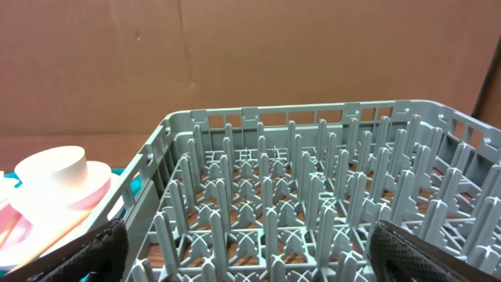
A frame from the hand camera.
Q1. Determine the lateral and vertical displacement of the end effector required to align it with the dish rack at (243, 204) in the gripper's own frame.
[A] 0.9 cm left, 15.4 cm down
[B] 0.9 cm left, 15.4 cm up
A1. A

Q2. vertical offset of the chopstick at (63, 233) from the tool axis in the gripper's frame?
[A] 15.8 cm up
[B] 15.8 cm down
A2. B

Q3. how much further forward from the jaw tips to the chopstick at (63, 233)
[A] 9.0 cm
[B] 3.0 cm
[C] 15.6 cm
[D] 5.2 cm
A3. C

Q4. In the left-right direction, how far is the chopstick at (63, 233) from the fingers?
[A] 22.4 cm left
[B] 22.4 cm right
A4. A

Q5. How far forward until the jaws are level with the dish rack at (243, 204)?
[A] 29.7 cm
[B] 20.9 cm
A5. B

